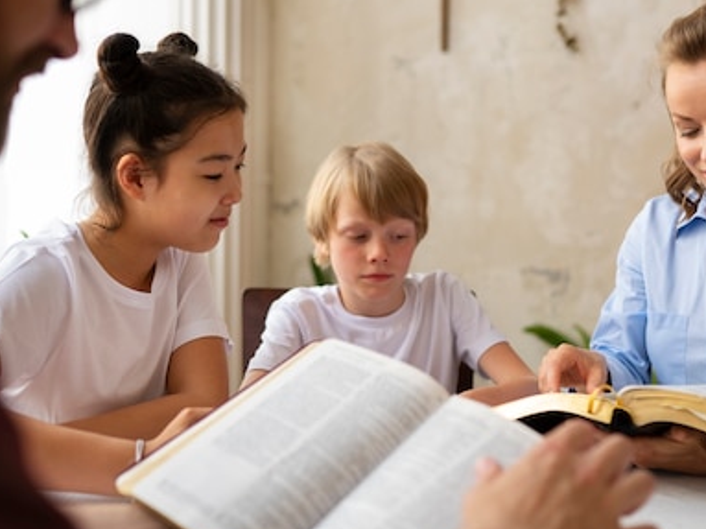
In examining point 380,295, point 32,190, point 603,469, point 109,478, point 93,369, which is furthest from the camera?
point 32,190

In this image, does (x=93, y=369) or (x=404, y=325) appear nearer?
(x=93, y=369)

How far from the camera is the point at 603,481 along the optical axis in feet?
3.06

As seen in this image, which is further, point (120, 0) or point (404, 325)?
point (120, 0)

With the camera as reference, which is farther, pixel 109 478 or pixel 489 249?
pixel 489 249

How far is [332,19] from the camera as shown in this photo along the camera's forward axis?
15.3ft

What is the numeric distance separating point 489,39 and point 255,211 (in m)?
1.19

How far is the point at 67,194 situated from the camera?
13.1ft

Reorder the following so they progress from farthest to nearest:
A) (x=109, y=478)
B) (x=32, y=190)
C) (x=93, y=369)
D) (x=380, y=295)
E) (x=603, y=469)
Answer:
1. (x=32, y=190)
2. (x=380, y=295)
3. (x=93, y=369)
4. (x=109, y=478)
5. (x=603, y=469)

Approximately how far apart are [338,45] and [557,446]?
3.89 metres

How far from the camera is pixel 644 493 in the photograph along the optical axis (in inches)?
36.8

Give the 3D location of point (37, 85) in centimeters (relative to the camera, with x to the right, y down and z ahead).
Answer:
(-113, -64, 403)

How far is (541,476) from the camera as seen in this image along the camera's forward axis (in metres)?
0.90

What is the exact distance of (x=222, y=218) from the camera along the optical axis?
2074 millimetres

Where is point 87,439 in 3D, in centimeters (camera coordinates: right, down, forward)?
(-34, 23, 147)

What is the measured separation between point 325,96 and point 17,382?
3.05 metres

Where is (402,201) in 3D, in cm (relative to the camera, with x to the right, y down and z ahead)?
(10, -13, 235)

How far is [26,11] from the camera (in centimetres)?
68

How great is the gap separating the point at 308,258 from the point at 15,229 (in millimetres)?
1348

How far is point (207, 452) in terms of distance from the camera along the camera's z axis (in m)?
1.12

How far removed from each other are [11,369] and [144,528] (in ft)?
2.43

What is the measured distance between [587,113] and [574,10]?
1.32ft

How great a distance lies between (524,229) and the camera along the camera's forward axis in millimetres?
4458
